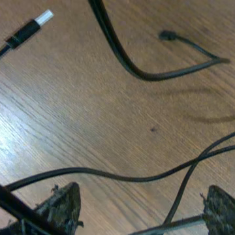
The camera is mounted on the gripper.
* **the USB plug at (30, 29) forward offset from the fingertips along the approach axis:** 20.3 centimeters
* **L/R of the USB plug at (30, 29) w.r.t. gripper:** left
